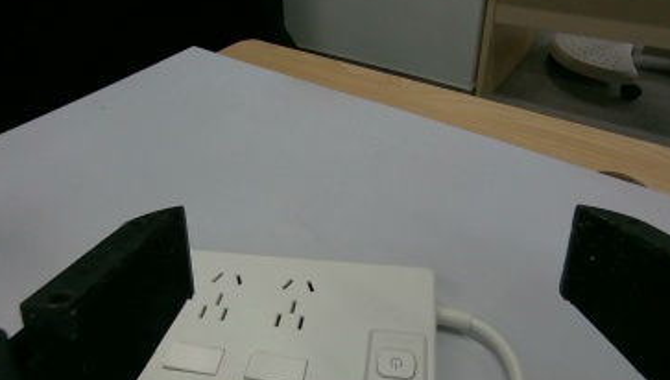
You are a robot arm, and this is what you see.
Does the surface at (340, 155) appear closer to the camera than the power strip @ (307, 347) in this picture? no
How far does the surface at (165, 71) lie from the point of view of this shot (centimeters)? 53.1 cm
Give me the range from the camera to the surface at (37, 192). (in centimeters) 35.8 cm
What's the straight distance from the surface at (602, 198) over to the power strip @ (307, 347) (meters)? 0.241 m
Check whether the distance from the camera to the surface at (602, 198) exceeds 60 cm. no
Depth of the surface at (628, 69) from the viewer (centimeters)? 142.5 cm
